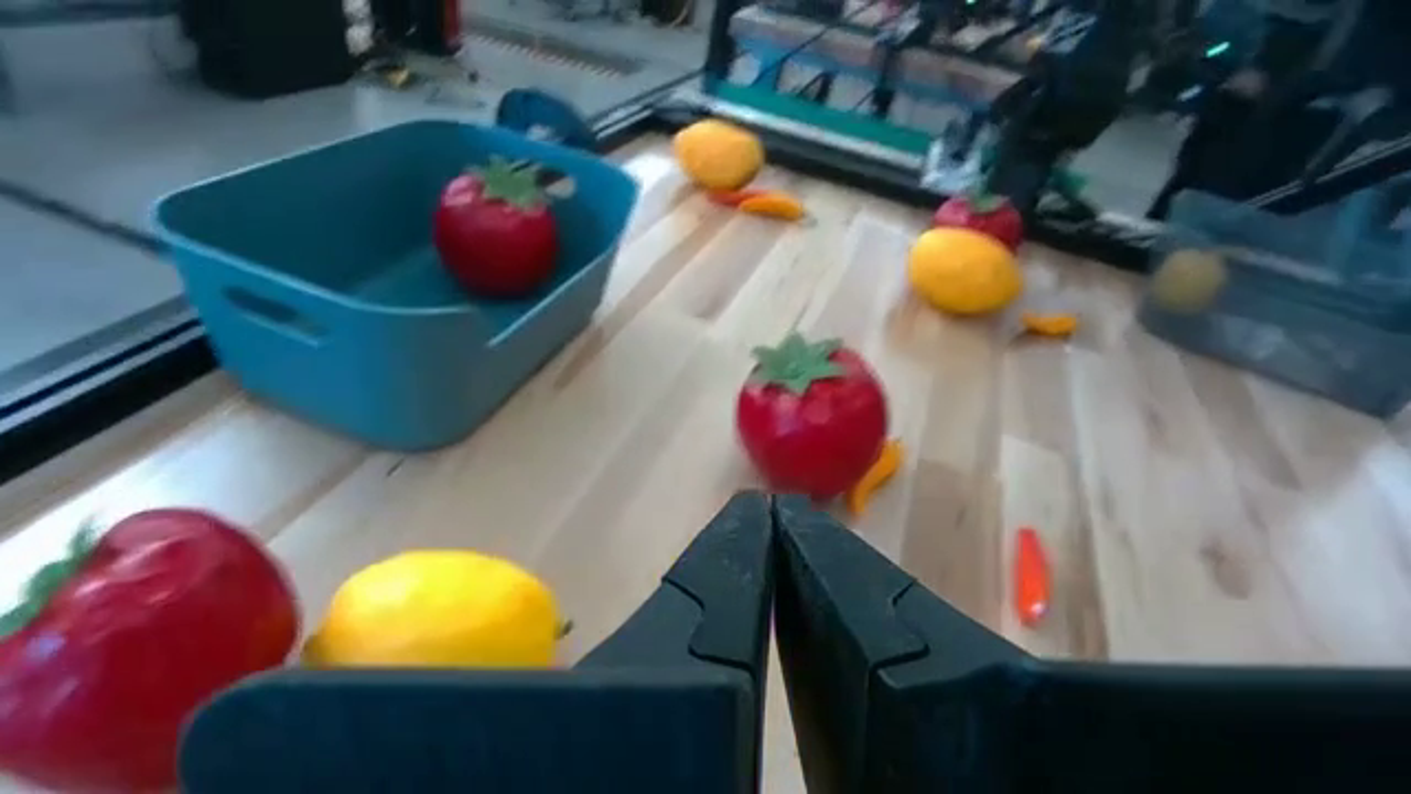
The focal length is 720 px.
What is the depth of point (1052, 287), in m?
0.59
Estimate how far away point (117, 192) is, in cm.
232.2
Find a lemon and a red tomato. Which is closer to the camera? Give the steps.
Lemon: pixel (433, 607), depth ≈ 19.7 cm
Red tomato: pixel (492, 223), depth ≈ 37.9 cm
Depths: 19.7 < 37.9
Answer: lemon
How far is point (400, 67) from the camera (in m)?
3.86
